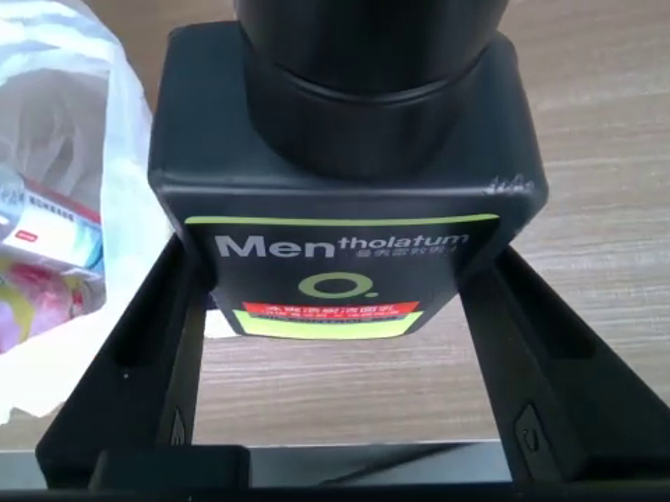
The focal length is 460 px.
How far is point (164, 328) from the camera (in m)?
0.09
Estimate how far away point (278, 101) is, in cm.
6.2
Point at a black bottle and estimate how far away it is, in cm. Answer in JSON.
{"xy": [349, 181], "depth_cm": 7.1}
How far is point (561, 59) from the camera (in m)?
0.34
